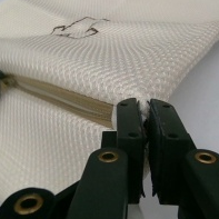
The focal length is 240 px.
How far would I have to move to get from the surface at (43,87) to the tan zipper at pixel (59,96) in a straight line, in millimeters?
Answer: The distance is about 16mm.
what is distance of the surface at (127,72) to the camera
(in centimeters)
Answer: Around 13.9cm.
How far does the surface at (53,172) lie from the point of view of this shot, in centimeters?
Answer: 15.3cm from the camera.
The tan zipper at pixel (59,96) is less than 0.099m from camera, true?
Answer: Nope
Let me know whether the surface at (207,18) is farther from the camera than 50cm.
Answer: Nope
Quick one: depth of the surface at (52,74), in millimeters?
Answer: The camera is 166mm from the surface at (52,74).
